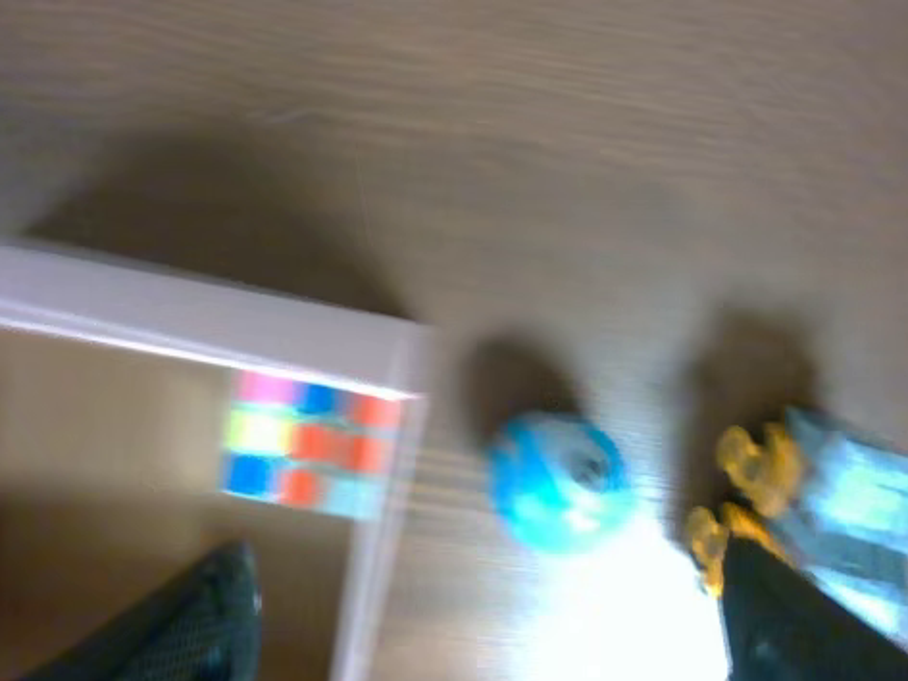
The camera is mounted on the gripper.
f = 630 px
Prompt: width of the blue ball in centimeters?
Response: 6 centimeters

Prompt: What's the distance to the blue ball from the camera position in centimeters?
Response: 24 centimeters

